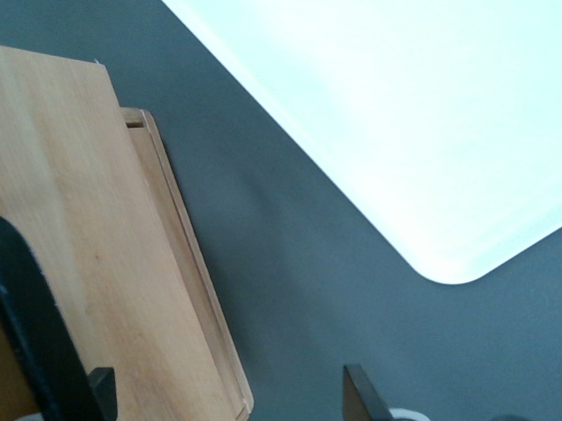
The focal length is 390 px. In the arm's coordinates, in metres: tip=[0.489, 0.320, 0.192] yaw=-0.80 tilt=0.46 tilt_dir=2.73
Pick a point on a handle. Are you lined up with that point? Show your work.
Handle: at (17, 299)
Going straight down, the gripper lands at: (339, 235)
Offset right in the image: about -0.020 m
Offset up in the image: about 0.057 m (as if seen from straight overhead; perspective puts the point's pixel below the landing spot)
Image right, in the arm's axes = (cos(yaw), sin(yaw)) = (cos(-0.80), sin(-0.80)) = (0.697, -0.717)
Image up, in the arm's axes = (-sin(yaw), cos(yaw)) = (0.717, 0.697)
Move = offset right * image right + offset up * image up = -0.020 * (0.697, -0.717) + 0.057 * (0.717, 0.697) = (0.027, 0.054) m
Goal = tip + move = (0.489, 0.320) + (0.027, 0.054) = (0.516, 0.374) m
Length of the move = sqrt(0.027^2 + 0.054^2) = 0.060 m
Lined up (within 0.02 m)? 0.060 >= 0.02, so no
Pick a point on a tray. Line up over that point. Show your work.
Tray: at (405, 120)
Going straight down, the gripper lands at: (339, 235)
Offset right in the image: about 0.046 m
Offset up in the image: about 0.096 m
Image right, in the arm's axes = (cos(yaw), sin(yaw)) = (cos(-0.80), sin(-0.80)) = (0.697, -0.717)
Image up, in the arm's axes = (-sin(yaw), cos(yaw)) = (0.717, 0.697)
Move = offset right * image right + offset up * image up = 0.046 * (0.697, -0.717) + 0.096 * (0.717, 0.697) = (0.101, 0.034) m
Goal = tip + move = (0.489, 0.320) + (0.101, 0.034) = (0.590, 0.354) m
Length of the move = sqrt(0.101^2 + 0.034^2) = 0.107 m
Lined up to begin with (within 0.02 m)? 0.107 >= 0.02, so no
